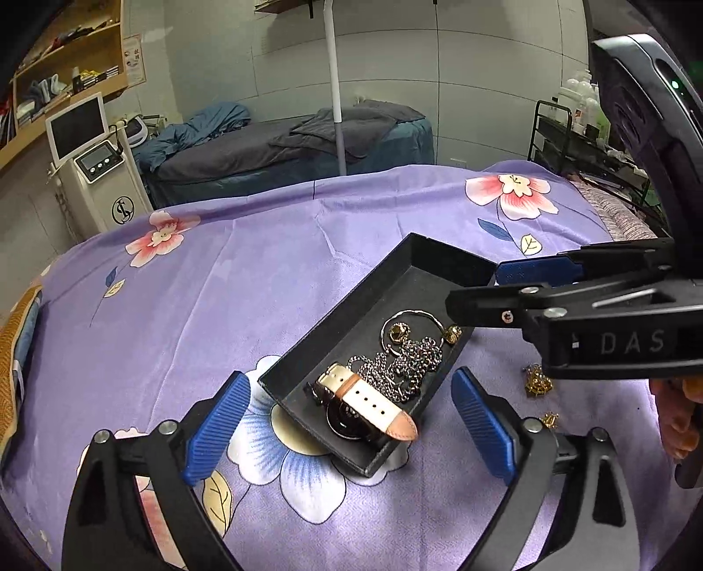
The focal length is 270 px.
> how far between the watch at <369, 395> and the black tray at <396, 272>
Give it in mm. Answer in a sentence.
The watch at <369, 395> and the black tray at <396, 272> sit about 150 millimetres from each other.
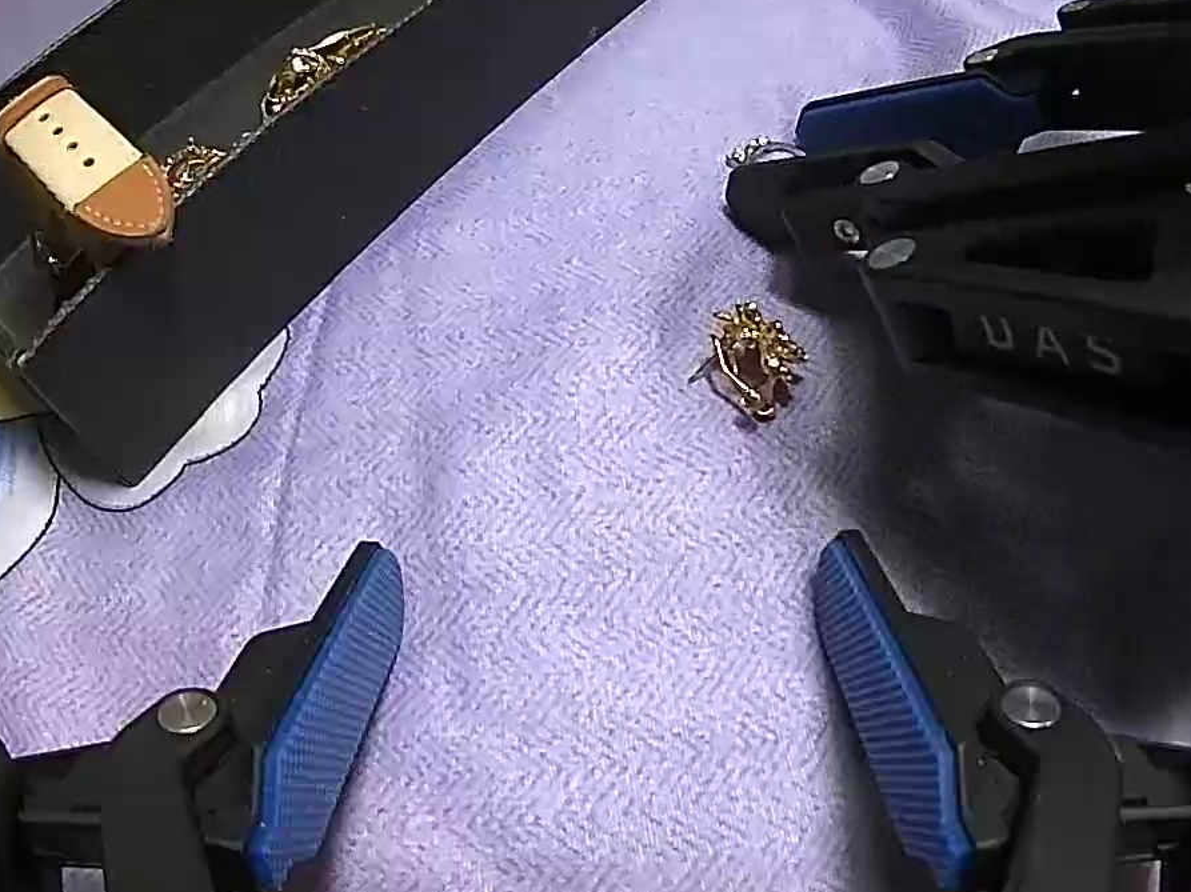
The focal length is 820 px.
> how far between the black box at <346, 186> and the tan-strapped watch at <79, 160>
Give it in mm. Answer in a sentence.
The black box at <346, 186> and the tan-strapped watch at <79, 160> sit about 57 millimetres from each other.
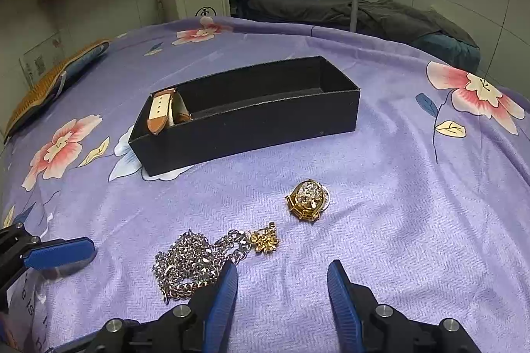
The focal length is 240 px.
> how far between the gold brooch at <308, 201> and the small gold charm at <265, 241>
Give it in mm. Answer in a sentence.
The gold brooch at <308, 201> and the small gold charm at <265, 241> sit about 36 millimetres from each other.
